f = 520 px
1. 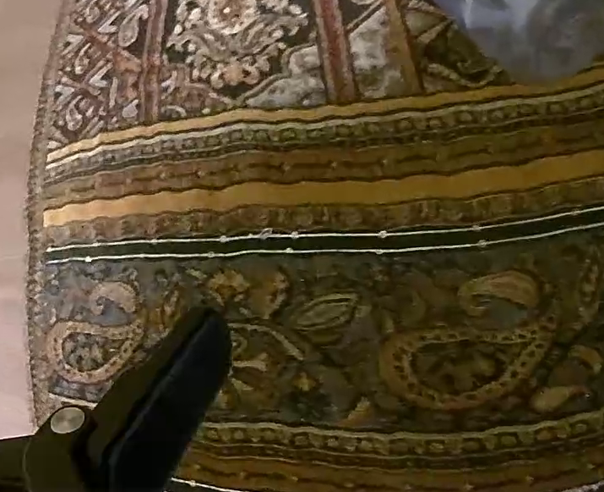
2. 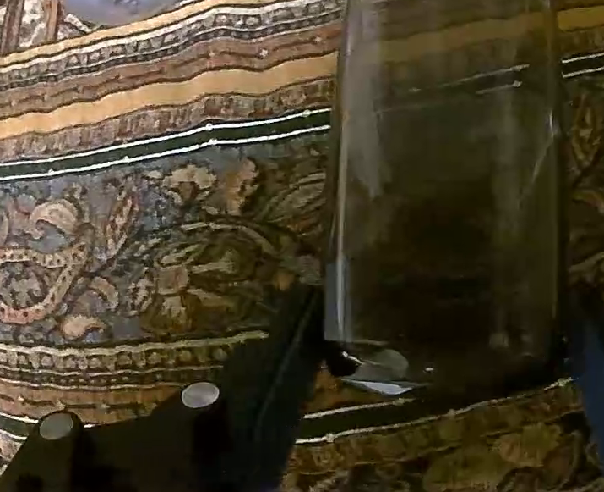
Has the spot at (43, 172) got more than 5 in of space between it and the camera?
Yes.
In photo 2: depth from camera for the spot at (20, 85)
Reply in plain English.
The estimated depth of the spot at (20, 85) from the camera is 8.6 in.
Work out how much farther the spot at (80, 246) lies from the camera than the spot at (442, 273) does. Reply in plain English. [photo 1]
The camera's distance to the spot at (80, 246) is greater than its distance to the spot at (442, 273) by 2.5 in.
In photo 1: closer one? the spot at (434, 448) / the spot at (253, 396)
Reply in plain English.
Comparing how far the spot at (434, 448) and the spot at (253, 396) are from the camera, the nearer is the spot at (434, 448).
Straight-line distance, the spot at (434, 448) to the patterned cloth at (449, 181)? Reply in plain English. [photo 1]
The 3D distance between the spot at (434, 448) and the patterned cloth at (449, 181) comes to 4.1 in.
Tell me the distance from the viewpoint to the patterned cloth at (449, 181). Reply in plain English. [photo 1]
The z-distance from the camera to the patterned cloth at (449, 181) is 7.7 in.
